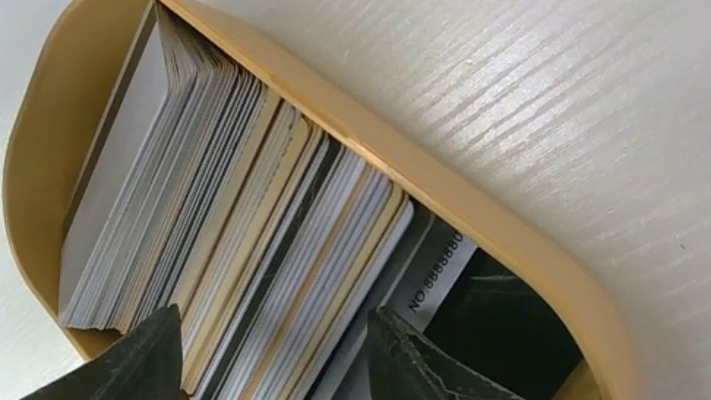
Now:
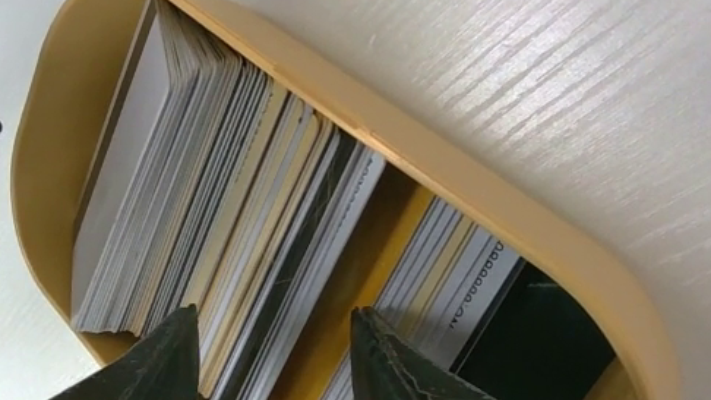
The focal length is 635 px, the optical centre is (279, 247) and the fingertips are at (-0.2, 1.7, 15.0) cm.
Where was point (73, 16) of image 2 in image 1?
[76, 19]
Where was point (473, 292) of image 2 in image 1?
[426, 288]
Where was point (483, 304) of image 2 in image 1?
[437, 300]
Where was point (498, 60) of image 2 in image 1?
[460, 77]
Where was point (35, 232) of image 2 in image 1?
[24, 227]
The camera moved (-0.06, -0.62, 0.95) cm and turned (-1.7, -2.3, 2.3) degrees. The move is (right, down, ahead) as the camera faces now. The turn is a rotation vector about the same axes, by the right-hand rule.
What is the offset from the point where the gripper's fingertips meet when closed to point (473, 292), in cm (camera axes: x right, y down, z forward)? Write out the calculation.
Match in image 1: (426, 288)
Lens distortion: small
Without the rotation = (426, 288) rotated by (1.7, 2.3, -2.3) degrees = (454, 263)
Shift in y = 263 − 292 = -29 px
Pixels from centre = 263 − 247 = 16 px
Depth = (focal length × move down − pixels from centre × move ahead) ÷ shift = (635 × (-0.62) − 16 × 0.95) ÷ (-29) = (-393.7 − 15.2) ÷ (-29) = -408.9 ÷ (-29) = 14.1 cm
Right of the camera = (x − centre x) × depth ÷ focal length = (473 − 279) × 14.1 ÷ 635 = 4.3 cm
Down from the camera = (y − centre y) × depth ÷ focal length = (292 − 247) × 14.1 ÷ 635 = 1.0 cm
Offset = (right, down, depth) − fingertips = (4.3, 1.0, 14.1) − (-0.2, 1.7, 15.0) = (4.5, -0.7, -0.9) cm
Would the fingertips close on that exact spot? maybe
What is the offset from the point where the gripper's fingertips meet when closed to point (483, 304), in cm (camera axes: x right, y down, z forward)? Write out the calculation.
Match in image 1: (437, 300)
Lens distortion: small
Without the rotation = (437, 300) rotated by (1.7, 2.3, -2.3) degrees = (466, 275)
Shift in y = 275 − 304 = -29 px
Pixels from centre = 275 − 247 = 28 px
Depth = (focal length × move down − pixels from centre × move ahead) ÷ shift = (635 × (-0.62) − 28 × 0.95) ÷ (-29) = (-393.7 − 26.6) ÷ (-29) = -420.3 ÷ (-29) = 14.5 cm
Right of the camera = (x − centre x) × depth ÷ focal length = (483 − 279) × 14.5 ÷ 635 = 4.7 cm
Down from the camera = (y − centre y) × depth ÷ focal length = (304 − 247) × 14.5 ÷ 635 = 1.3 cm
Offset = (right, down, depth) − fingertips = (4.7, 1.3, 14.5) − (-0.2, 1.7, 15.0) = (4.9, -0.4, -0.5) cm
Would the fingertips close on that exact spot? maybe
